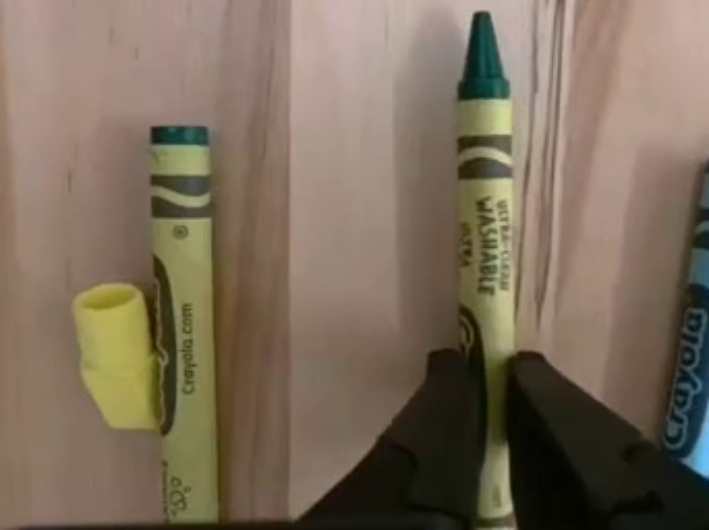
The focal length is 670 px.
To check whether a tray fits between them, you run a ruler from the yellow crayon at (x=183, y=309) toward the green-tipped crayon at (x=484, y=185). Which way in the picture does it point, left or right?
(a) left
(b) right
b
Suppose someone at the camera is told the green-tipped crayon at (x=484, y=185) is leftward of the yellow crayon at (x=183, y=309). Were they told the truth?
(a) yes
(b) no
b
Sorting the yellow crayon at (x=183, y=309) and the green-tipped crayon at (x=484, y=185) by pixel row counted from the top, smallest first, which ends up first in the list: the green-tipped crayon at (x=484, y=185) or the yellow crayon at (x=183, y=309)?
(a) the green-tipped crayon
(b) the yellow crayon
a
